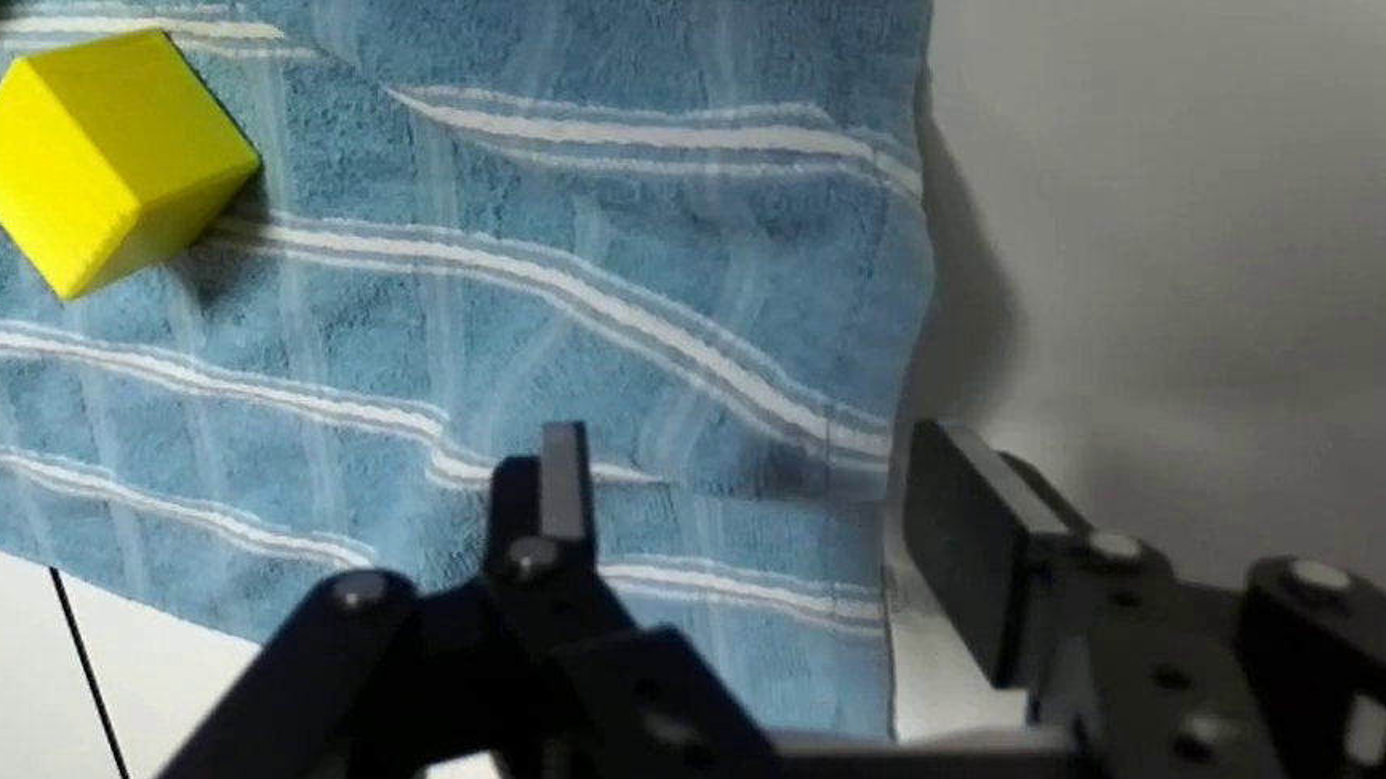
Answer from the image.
Moving the cloth near (543,3) over to the yellow cube near (109,160) requires a horizontal shift in the frame to the left.
In image terms, the vertical direction the yellow cube near (109,160) must move to reach the cloth near (543,3) is up.
